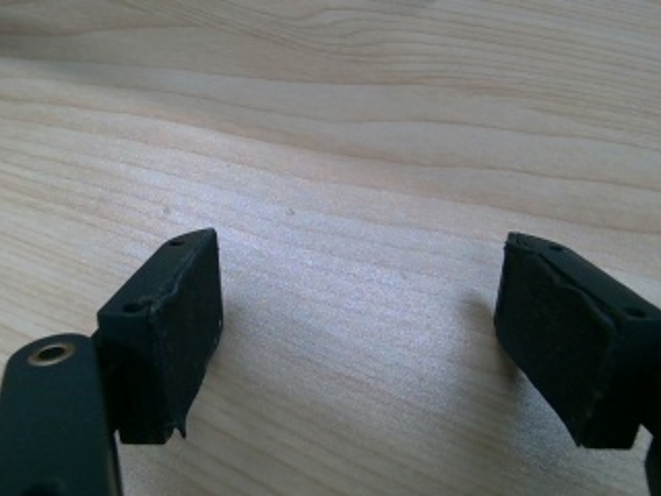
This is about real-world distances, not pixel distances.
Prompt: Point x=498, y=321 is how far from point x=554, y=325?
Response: 2.9 centimeters

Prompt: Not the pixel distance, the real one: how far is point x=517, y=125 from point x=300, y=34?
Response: 7.9 centimeters

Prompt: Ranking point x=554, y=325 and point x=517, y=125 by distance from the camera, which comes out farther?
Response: point x=517, y=125

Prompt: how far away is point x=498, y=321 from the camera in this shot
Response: 10.3 centimeters

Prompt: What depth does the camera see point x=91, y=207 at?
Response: 11.9 centimeters

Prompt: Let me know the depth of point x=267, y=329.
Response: 10.4 centimeters

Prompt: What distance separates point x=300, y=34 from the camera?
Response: 15.5 centimeters

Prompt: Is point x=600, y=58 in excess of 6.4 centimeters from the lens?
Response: yes

